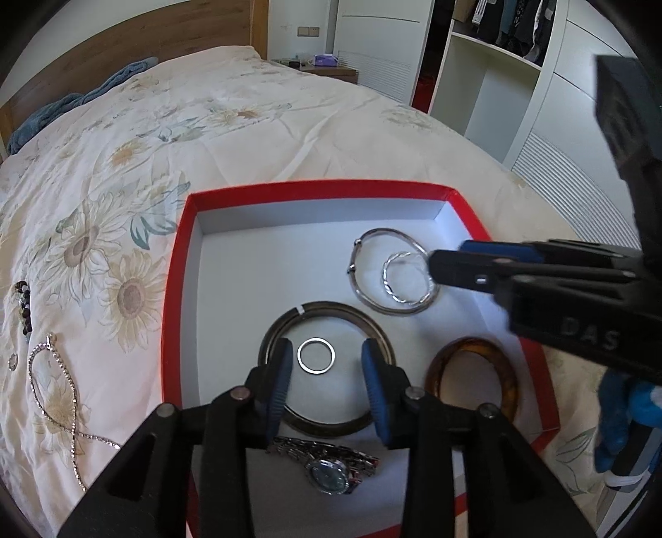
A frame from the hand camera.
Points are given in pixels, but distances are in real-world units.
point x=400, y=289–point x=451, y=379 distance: 7.0 centimetres.
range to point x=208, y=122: 30.4 centimetres.
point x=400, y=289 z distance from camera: 16.7 centimetres.
